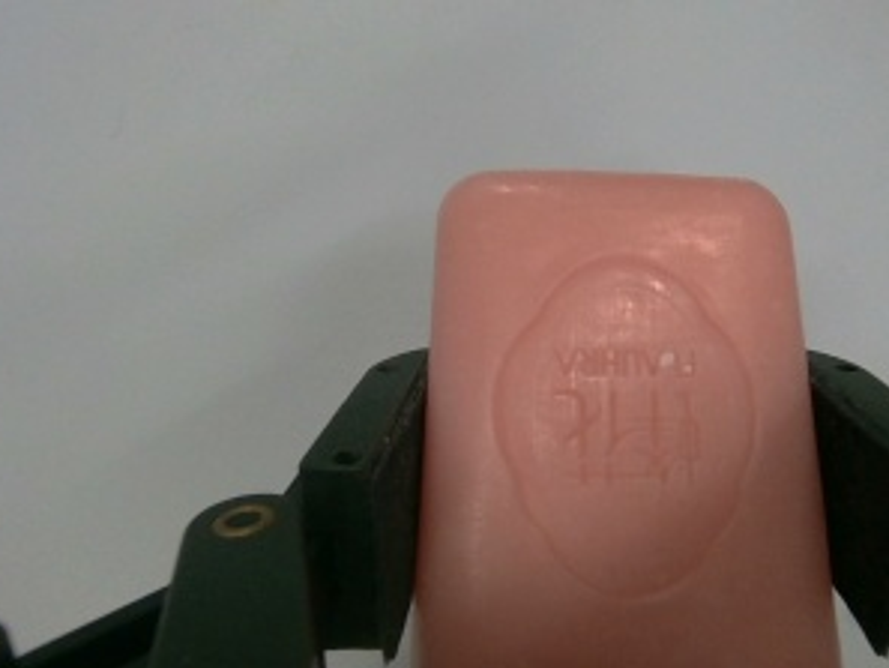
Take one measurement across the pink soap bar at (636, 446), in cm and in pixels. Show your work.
Actual size ≈ 4.9 cm
Edge pixels: (426, 446), (812, 446)
Size in the image = 812 − 426 = 386 px
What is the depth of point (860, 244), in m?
0.161
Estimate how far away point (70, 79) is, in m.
0.169
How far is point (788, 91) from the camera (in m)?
0.176
